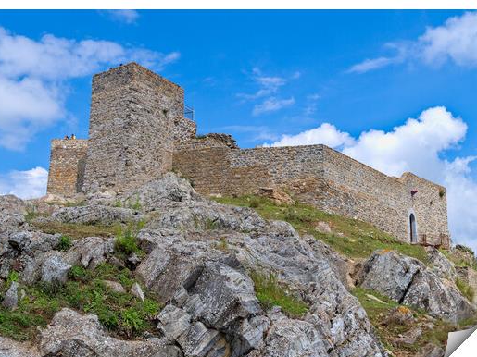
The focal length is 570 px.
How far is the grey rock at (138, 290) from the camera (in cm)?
902.3
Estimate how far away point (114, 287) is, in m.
9.141
